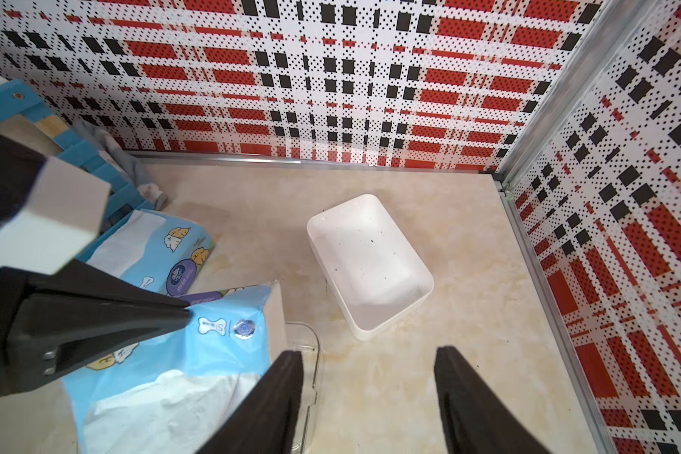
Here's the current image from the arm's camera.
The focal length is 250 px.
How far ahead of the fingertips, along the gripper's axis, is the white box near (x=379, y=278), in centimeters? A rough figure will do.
27cm

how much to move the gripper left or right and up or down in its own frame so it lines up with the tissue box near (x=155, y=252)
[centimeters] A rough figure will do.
Left 29cm, down 10cm

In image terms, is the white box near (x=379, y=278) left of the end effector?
No

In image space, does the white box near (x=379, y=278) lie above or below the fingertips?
Above

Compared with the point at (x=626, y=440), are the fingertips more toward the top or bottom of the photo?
Top

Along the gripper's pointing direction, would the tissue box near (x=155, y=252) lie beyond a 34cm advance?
No

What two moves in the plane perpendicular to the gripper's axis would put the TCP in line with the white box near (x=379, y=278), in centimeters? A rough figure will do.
Right 2cm, down 17cm

